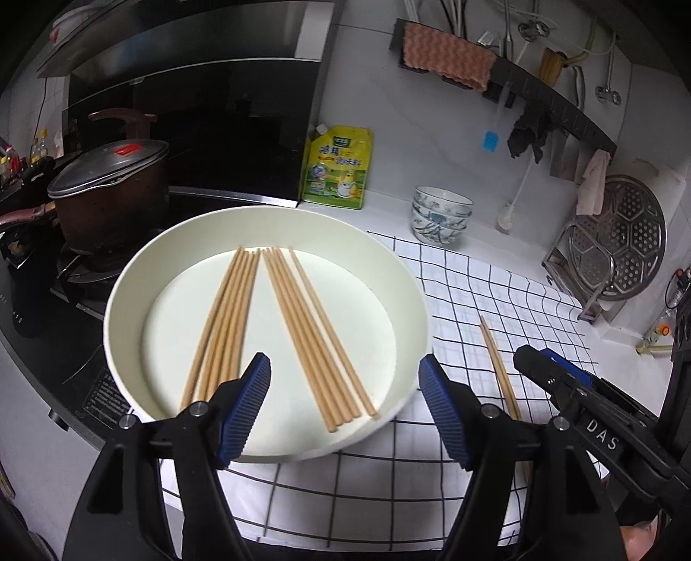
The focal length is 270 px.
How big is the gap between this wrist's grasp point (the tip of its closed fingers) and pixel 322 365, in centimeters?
10.0

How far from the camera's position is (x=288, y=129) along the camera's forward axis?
0.415 metres

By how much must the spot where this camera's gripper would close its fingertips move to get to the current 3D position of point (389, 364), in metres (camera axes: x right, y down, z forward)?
(0.043, 0.037, 0.115)

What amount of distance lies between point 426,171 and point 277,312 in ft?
1.480

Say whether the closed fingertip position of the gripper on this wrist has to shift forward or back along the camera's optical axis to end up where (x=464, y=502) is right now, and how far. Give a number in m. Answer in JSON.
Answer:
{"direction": "back", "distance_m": 0.085}

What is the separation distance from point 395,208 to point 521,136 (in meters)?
0.328

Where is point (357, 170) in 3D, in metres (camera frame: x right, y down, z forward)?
(0.025, -0.249, 0.514)

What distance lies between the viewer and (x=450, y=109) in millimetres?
423

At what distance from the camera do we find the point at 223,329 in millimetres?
228

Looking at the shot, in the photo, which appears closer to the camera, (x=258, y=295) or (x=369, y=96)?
(x=258, y=295)

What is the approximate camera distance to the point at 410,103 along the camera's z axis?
42.9cm

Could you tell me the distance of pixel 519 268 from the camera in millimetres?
540

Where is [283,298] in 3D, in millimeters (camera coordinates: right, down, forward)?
(-66, 10, 277)

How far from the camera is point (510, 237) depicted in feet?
1.889

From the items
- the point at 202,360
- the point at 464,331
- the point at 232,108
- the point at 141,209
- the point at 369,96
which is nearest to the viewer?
the point at 202,360

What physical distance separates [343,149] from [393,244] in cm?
23.7

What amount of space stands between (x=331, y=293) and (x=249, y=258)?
11.3cm

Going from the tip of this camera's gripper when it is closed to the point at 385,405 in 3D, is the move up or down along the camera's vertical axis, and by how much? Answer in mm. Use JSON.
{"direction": "down", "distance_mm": 60}

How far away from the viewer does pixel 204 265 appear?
292 millimetres

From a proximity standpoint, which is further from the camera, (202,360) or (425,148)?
(425,148)

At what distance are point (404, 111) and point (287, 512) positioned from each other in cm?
63.1

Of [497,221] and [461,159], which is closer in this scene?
[461,159]

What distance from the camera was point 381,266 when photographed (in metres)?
0.300

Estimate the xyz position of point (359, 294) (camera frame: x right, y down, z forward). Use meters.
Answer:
(0.017, 0.006, 0.311)

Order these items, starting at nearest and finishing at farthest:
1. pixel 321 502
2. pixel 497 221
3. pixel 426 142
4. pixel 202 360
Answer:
pixel 321 502, pixel 202 360, pixel 426 142, pixel 497 221

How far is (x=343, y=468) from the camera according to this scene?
18.2cm

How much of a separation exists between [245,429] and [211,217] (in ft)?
0.896
